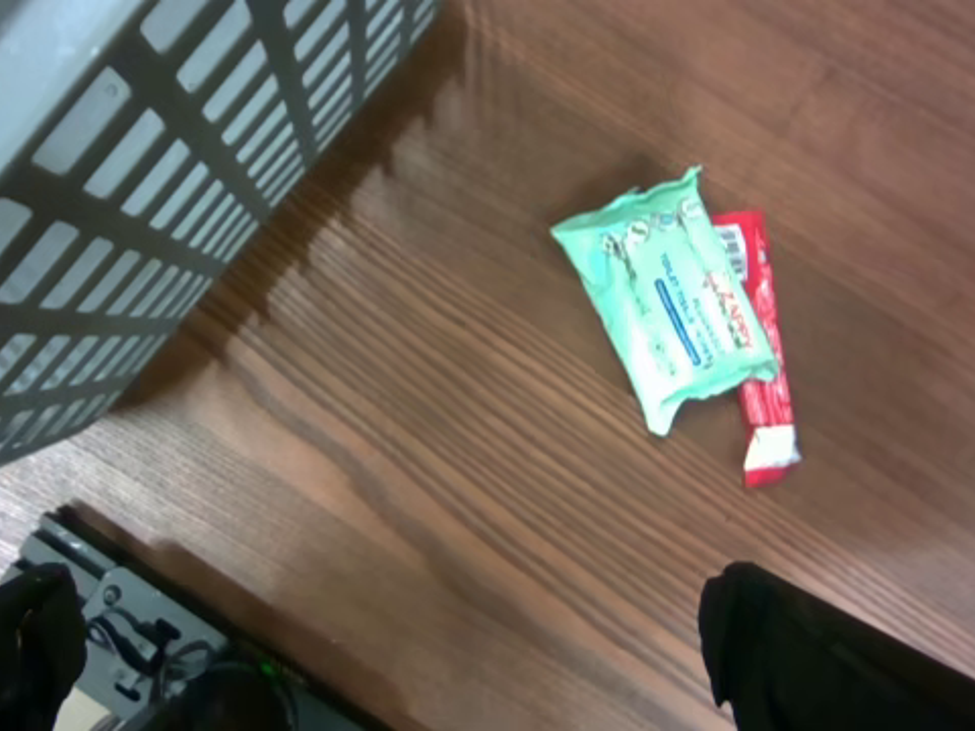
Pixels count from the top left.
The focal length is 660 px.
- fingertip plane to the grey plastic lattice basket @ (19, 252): 3.2 inches.
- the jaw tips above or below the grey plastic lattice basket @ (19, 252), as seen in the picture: Below.
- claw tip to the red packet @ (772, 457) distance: 13.0 inches.
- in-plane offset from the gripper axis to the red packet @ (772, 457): 7.9 inches to the right, then 5.0 inches down.
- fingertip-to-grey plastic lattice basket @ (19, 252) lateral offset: 3.6 inches to the left.
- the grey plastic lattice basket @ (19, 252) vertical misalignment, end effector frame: 1.1 inches up.
